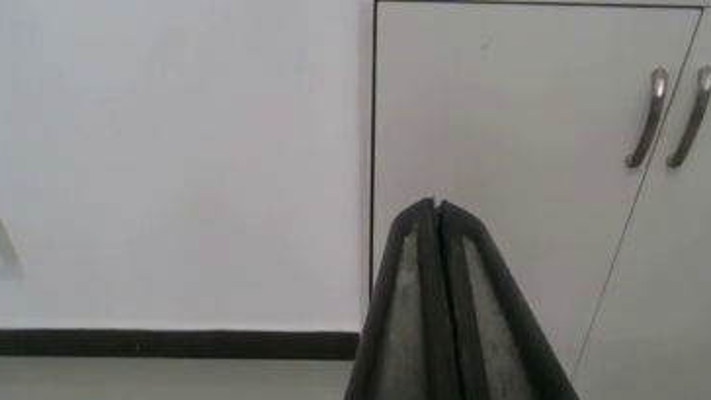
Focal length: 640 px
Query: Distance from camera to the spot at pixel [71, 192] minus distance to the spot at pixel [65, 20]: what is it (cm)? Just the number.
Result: 14.1
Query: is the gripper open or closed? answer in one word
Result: closed
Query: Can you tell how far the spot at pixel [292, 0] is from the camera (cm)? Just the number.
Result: 70.7
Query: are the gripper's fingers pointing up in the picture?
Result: yes, they point up
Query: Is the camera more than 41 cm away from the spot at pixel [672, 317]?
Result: Yes.
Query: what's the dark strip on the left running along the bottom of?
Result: the white wall
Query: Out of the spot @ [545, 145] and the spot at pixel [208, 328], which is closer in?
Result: spot @ [545, 145]
